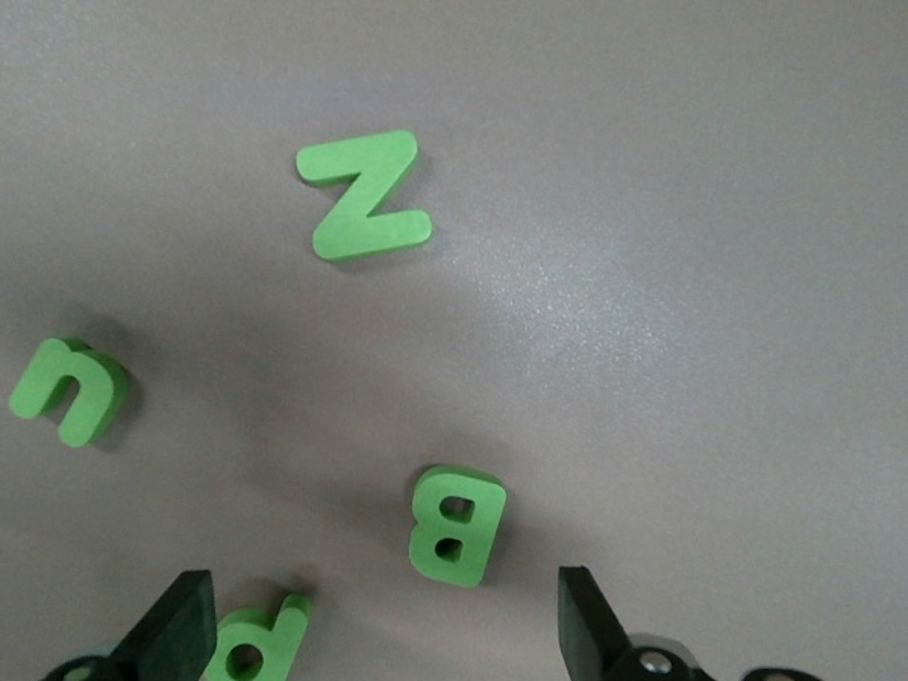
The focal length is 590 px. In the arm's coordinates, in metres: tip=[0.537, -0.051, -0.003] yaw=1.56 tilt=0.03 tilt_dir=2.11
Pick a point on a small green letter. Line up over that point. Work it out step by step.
Small green letter: at (458, 501)
Going straight down, the gripper lands at: (388, 572)
Gap right in the picture ~ 0.020 m
Gap up in the picture ~ 0.021 m
Picture right, in the arm's axes = (cos(yaw), sin(yaw)) = (cos(1.56), sin(1.56)) = (0.011, 1.000)
Picture up, in the arm's axes = (-sin(yaw), cos(yaw)) = (-1.000, 0.011)
Move = gap right * picture right + gap up * picture up = 0.020 * (0.011, 1.000) + 0.021 * (-1.000, 0.011) = (-0.021, 0.020) m
New position = tip + move = (0.537, -0.051) + (-0.021, 0.020) = (0.516, -0.031) m
Length of the move = sqrt((-0.021)**2 + 0.020**2) = 0.029 m
Lined up before the move (within 0.02 m)? 0.029 >= 0.02, so no
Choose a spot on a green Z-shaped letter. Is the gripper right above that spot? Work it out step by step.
Green Z-shaped letter: at (373, 163)
Going straight down, the gripper lands at: (388, 572)
Gap right in the picture ~ -0.002 m
Gap up in the picture ~ 0.113 m
Picture right, in the arm's axes = (cos(yaw), sin(yaw)) = (cos(1.56), sin(1.56)) = (0.011, 1.000)
Picture up, in the arm's axes = (-sin(yaw), cos(yaw)) = (-1.000, 0.011)
Move = gap right * picture right + gap up * picture up = -0.002 * (0.011, 1.000) + 0.113 * (-1.000, 0.011) = (-0.113, -0.001) m
New position = tip + move = (0.537, -0.051) + (-0.113, -0.001) = (0.424, -0.052) m
Length of the move = sqrt((-0.113)**2 + (-0.001)**2) = 0.113 m
Lined up (within 0.02 m)? 0.113 >= 0.02, so no
